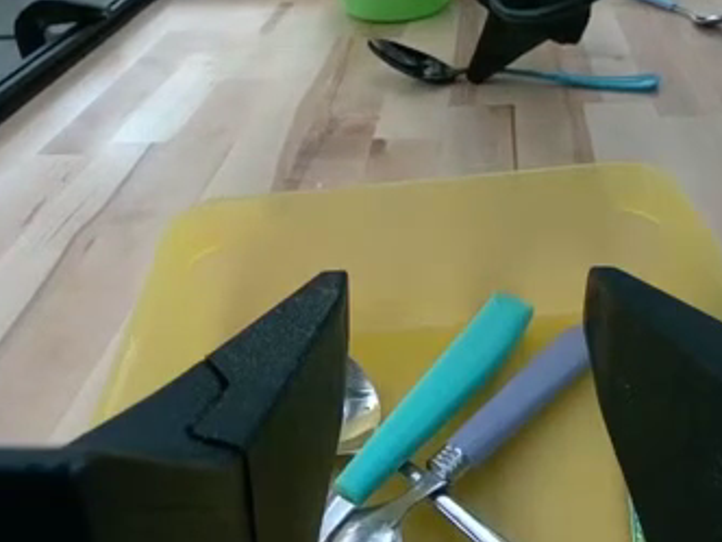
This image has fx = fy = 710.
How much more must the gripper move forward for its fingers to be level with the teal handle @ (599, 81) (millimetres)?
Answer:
approx. 376 mm
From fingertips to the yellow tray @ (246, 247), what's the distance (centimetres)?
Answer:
approx. 16.9 cm
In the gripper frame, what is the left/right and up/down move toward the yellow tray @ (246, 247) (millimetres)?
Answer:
left: 70 mm; down: 60 mm
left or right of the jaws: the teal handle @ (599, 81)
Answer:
right
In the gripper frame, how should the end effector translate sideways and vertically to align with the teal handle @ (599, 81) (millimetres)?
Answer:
right: 121 mm; down: 49 mm
